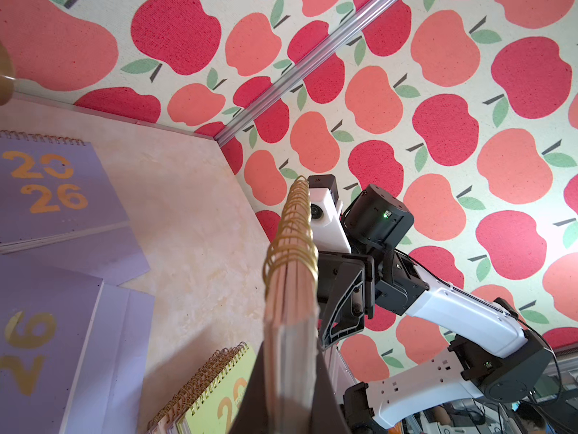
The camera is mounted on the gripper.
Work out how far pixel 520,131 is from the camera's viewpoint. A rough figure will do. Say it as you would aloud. sixty-four centimetres
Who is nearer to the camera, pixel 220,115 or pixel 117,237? pixel 117,237
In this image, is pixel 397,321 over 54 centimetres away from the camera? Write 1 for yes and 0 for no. 1
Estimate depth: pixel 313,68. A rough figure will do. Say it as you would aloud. seventy-five centimetres
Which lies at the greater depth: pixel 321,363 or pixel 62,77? pixel 62,77
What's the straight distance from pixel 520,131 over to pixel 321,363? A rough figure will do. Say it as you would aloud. eighty-four centimetres
